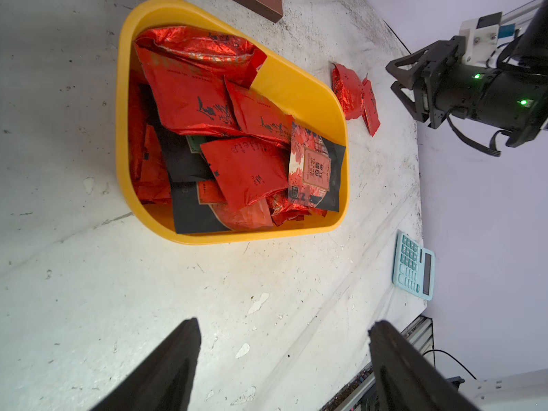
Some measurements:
### Find how much the red tea bag @ x=189, y=93 is above or below the end effector axis, per the wrist camera.
7.9 centimetres up

### Robot, how far forward along the approach axis is the red tea bag @ x=189, y=93 from your fingertips?
11.7 centimetres

### Give the horizontal offset in the image from the fingertips to the red tea bag @ x=189, y=93.
7.0 centimetres to the left

